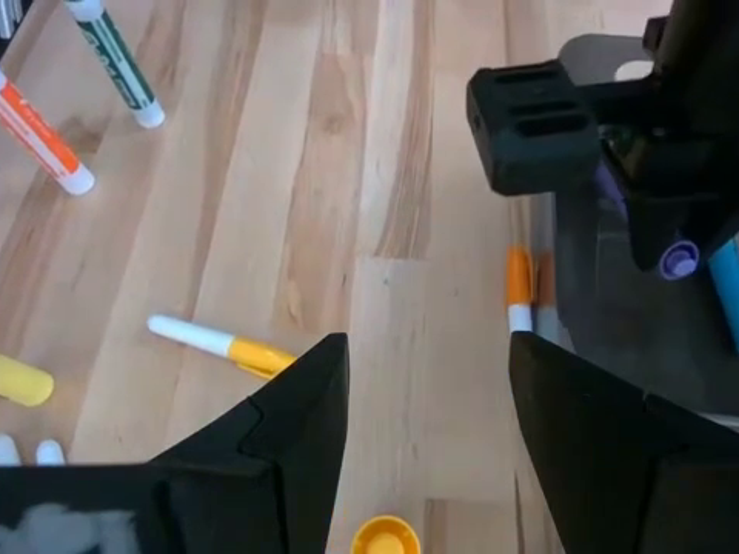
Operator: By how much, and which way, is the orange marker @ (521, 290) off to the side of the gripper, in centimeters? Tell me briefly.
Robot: Maybe 6.0 cm right.
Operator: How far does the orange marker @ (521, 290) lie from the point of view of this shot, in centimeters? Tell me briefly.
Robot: Depth: 27.8 cm.
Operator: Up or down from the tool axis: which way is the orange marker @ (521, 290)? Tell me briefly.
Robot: You'd move down.
